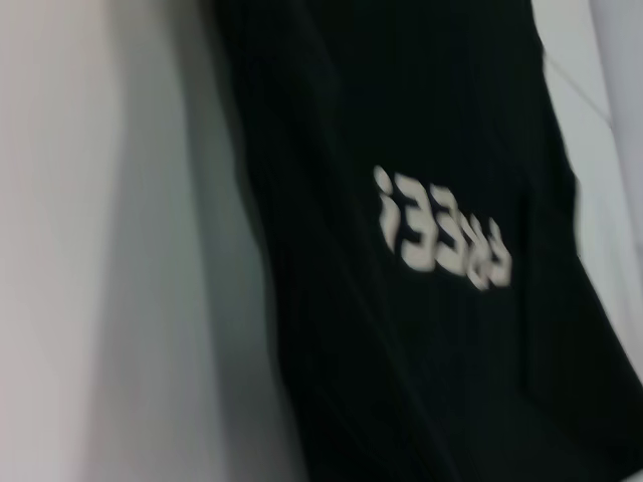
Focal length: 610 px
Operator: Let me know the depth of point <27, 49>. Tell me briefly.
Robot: Point <27, 49> sits about 181 mm away.
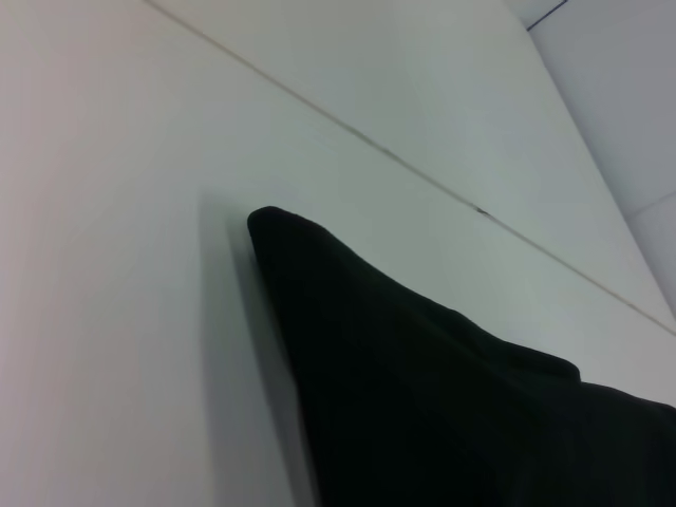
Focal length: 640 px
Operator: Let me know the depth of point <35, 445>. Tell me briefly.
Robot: Point <35, 445> sits about 150 mm away.
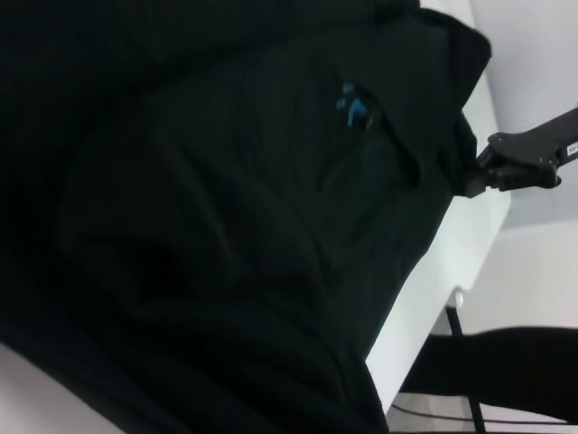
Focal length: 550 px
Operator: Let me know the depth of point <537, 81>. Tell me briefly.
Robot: Point <537, 81> sits about 830 mm away.
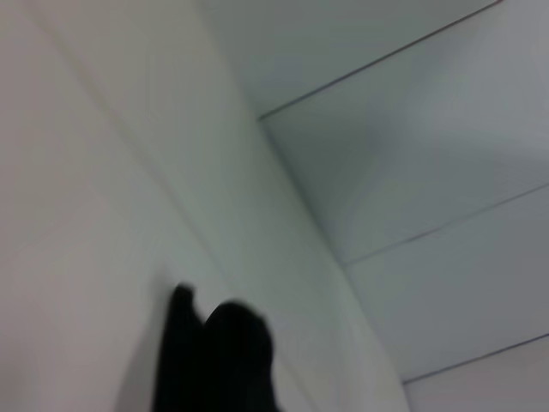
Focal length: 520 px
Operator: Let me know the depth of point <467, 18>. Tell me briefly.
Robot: Point <467, 18> sits about 906 mm away.
